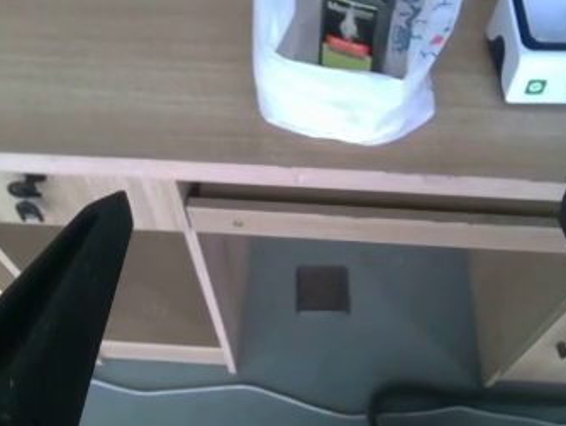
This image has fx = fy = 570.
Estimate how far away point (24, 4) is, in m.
0.645
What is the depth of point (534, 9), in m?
0.546
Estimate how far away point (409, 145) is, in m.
0.533
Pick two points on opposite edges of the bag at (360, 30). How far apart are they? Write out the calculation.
Actual size ≈ 17.3 cm
Edges: (253, 30), (451, 30)
Size in the image = 451 - 253 = 198 px
